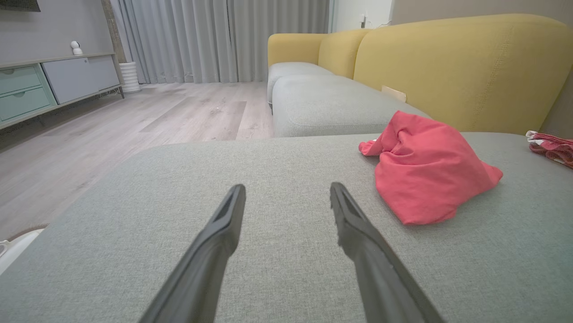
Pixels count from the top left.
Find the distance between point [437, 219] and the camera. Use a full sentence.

As far as I can tell, point [437, 219] is 247mm from the camera.

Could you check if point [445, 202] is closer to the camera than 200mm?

Nope.

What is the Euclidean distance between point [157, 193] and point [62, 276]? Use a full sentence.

The real-world distance between point [157, 193] and point [62, 276] is approximately 139mm.

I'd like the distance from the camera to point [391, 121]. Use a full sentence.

As far as I can tell, point [391, 121] is 325mm from the camera.

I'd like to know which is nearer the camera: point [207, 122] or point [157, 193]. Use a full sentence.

In the comparison between point [207, 122] and point [157, 193], the closer to the camera is point [157, 193].

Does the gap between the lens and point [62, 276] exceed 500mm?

Nope.

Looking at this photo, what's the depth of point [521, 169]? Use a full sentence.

The estimated depth of point [521, 169] from the camera is 368mm.

